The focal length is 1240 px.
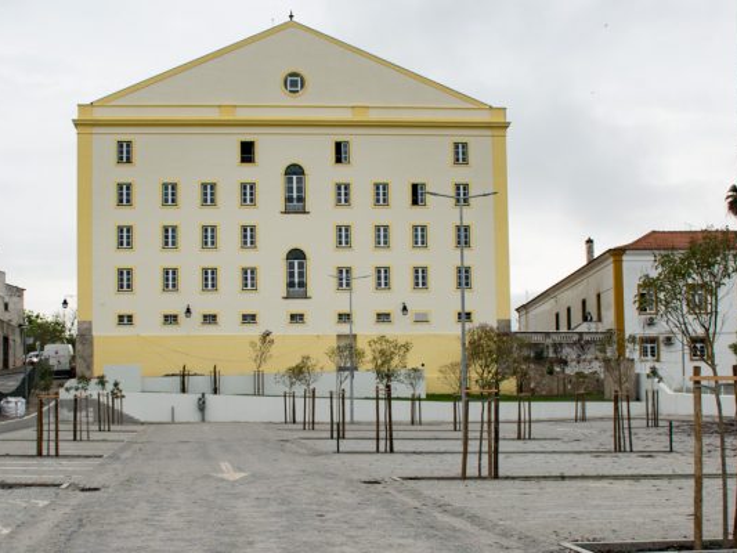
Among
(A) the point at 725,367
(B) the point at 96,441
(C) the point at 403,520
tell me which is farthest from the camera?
(A) the point at 725,367

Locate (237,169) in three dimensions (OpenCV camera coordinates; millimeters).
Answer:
(-8291, -6763, 77857)

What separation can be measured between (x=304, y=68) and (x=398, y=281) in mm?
14981

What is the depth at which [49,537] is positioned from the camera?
1132 cm

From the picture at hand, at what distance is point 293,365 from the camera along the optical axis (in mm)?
74117

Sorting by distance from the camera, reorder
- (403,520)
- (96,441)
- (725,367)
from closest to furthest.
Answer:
(403,520) → (96,441) → (725,367)

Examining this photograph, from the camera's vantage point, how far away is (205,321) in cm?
7663

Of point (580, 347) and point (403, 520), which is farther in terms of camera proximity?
point (580, 347)

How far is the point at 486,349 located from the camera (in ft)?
210

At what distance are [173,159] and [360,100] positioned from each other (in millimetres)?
12622

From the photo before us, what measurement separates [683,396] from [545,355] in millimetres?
12659

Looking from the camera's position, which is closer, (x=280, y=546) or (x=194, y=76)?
(x=280, y=546)

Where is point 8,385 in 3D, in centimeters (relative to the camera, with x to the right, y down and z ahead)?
(-2175, 657, 7401)

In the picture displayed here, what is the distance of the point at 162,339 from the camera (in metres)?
75.7

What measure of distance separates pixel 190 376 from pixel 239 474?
166ft

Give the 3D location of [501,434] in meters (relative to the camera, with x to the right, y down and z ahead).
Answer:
(4.17, 4.99, 39.37)

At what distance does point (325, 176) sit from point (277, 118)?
480 cm

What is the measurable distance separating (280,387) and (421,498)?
189ft

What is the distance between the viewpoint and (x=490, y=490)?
16.9 m

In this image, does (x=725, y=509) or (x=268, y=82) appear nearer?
(x=725, y=509)

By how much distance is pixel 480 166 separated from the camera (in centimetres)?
7955

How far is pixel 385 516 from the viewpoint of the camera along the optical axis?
1333 centimetres

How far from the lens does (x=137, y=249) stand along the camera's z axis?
7579 centimetres
